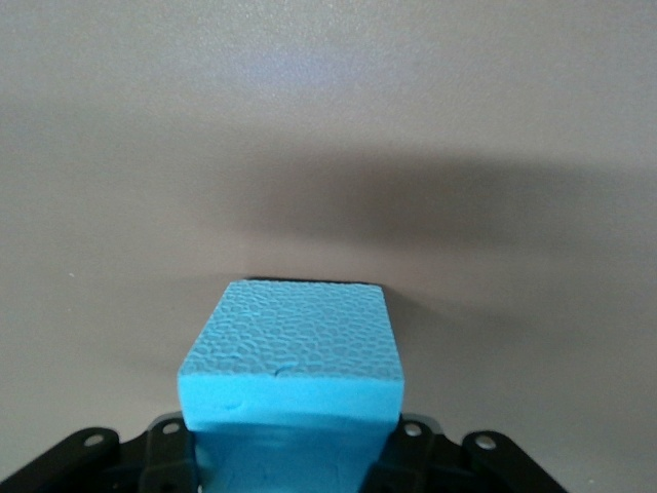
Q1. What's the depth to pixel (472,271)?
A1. 15.9 centimeters.

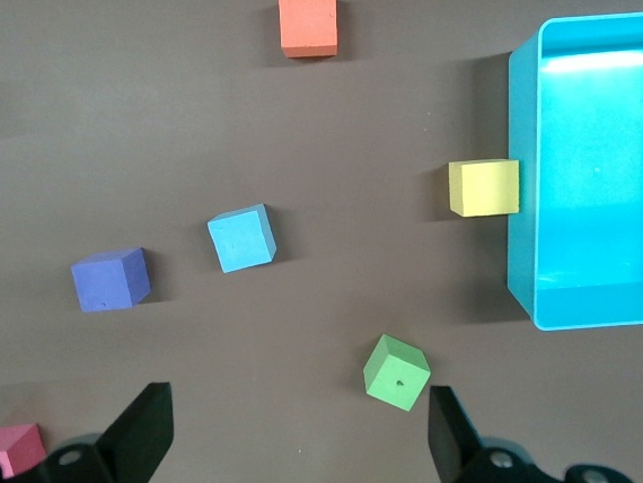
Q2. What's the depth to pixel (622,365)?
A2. 58.8 centimeters.

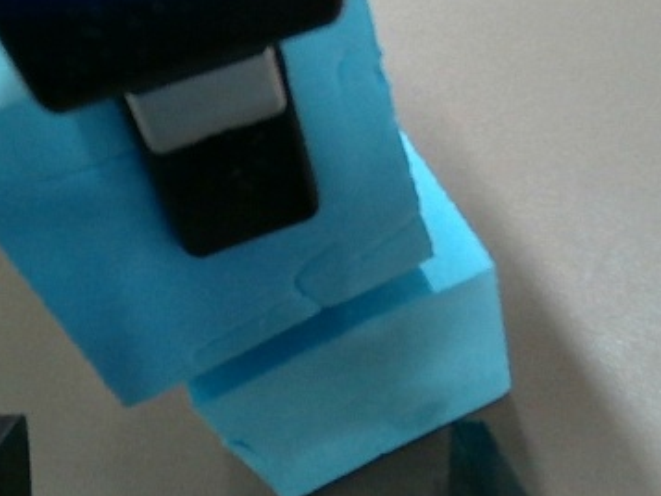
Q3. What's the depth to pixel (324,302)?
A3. 12.8 centimeters.

